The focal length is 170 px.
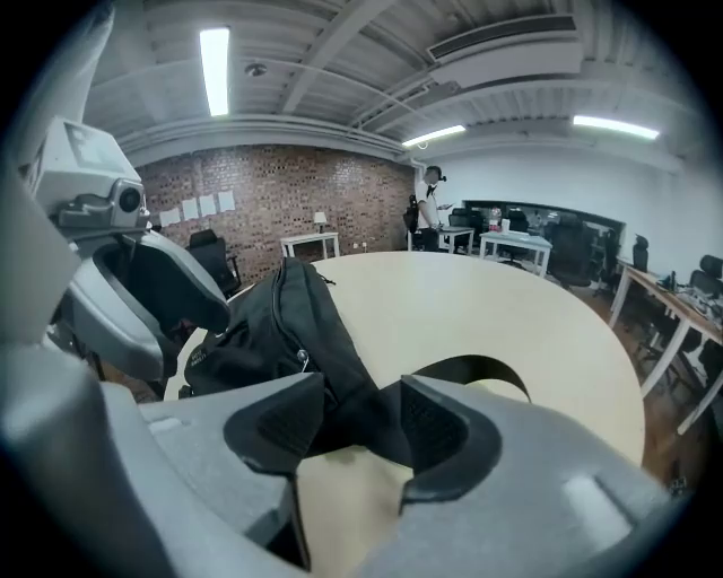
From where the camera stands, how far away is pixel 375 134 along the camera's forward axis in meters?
2.53

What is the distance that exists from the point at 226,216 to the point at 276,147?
1.37 metres

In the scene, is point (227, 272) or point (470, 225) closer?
point (227, 272)

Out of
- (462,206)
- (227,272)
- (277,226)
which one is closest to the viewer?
(227,272)

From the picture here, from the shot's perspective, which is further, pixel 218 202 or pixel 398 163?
pixel 398 163

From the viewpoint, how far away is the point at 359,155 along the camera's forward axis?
299.6 cm

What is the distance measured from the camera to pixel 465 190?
3.29 m

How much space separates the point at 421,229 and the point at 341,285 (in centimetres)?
200.5

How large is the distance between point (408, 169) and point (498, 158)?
7.257 ft

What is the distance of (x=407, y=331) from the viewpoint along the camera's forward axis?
28.4 centimetres

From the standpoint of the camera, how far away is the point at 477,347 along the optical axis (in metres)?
0.23

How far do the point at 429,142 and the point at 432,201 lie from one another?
2.29m

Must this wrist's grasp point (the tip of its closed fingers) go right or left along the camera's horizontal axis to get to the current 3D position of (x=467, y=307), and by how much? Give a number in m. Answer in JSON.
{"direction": "right", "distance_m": 0.228}

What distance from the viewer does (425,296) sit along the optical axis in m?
0.40

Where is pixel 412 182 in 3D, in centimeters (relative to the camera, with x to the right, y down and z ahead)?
(132.1, -293.9, 408.5)

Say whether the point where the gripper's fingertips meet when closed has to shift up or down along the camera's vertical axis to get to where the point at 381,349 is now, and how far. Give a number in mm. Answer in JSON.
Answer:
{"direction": "down", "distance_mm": 37}

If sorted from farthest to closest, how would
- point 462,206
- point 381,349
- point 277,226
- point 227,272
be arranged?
point 462,206
point 277,226
point 227,272
point 381,349

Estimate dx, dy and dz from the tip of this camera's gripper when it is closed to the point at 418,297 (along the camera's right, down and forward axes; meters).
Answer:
(0.136, -0.036, 0.289)

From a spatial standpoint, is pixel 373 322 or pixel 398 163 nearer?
pixel 373 322

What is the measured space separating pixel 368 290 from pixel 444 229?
2.27 metres

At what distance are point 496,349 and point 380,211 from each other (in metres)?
4.04

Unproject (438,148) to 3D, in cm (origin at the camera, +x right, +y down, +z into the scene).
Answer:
(158.0, -301.0, 281.8)

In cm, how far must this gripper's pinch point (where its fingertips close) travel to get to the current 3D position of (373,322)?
21.1

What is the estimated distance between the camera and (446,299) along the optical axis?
371mm

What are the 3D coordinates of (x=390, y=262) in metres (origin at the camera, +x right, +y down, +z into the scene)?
(0.107, -0.115, 0.692)

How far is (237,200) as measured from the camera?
2054 mm

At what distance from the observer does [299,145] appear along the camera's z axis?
2.29m
